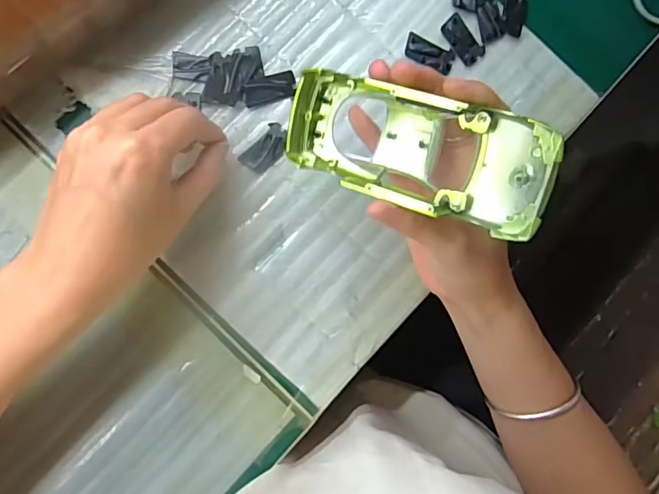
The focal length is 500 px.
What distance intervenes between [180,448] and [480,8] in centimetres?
33.8

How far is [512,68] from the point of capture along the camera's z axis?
329 millimetres

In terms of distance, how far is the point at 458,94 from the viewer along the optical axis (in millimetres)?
215

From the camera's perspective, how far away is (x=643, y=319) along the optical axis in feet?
2.138

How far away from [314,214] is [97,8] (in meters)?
0.173

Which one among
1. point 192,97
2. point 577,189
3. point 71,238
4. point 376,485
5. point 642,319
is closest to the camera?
point 71,238

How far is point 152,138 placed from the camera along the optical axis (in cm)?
22.8

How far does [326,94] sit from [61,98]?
0.171 metres

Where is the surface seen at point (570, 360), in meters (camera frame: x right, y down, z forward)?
(0.327, 0.150, 0.710)

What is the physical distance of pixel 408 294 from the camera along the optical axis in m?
0.323

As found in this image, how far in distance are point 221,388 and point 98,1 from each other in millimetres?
236

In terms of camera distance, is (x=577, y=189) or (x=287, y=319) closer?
(x=287, y=319)

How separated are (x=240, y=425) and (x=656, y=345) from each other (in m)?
0.516

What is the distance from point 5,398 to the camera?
24.9cm

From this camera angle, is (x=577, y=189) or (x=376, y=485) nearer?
(x=376, y=485)

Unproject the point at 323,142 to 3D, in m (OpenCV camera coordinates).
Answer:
(-0.004, -0.059, 0.276)

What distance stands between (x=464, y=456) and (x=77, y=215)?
0.325 metres

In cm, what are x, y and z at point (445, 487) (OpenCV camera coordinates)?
(5.6, 11.3, 25.7)

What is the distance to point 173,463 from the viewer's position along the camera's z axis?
315mm

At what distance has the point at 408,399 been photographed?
0.417 m

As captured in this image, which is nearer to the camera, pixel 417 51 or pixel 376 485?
pixel 376 485

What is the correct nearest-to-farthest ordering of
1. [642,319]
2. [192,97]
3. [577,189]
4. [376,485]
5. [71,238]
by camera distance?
1. [71,238]
2. [376,485]
3. [192,97]
4. [642,319]
5. [577,189]

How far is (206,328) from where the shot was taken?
317 millimetres
